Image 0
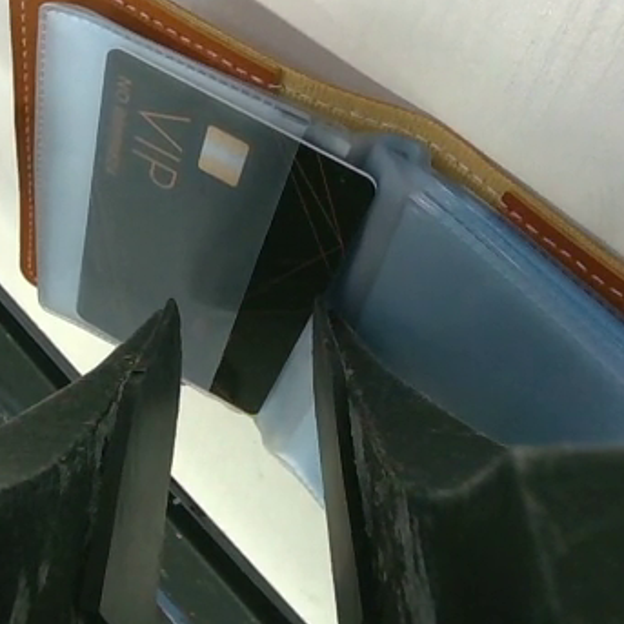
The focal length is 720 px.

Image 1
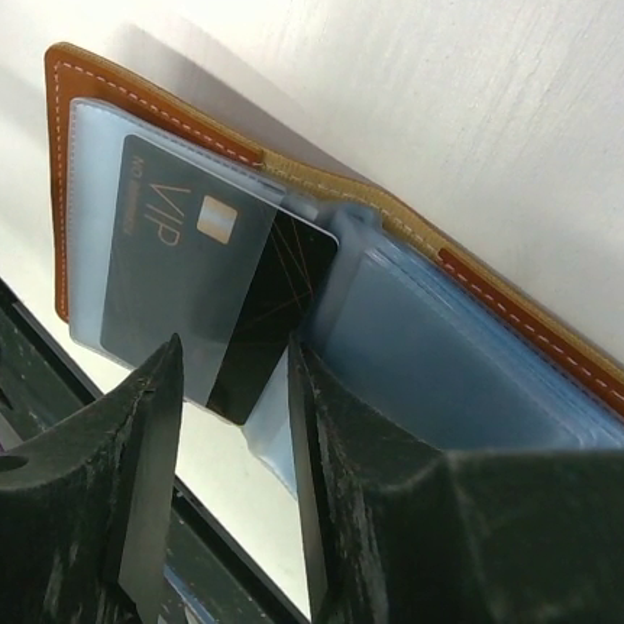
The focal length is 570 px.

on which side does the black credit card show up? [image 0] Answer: left
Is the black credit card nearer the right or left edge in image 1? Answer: left
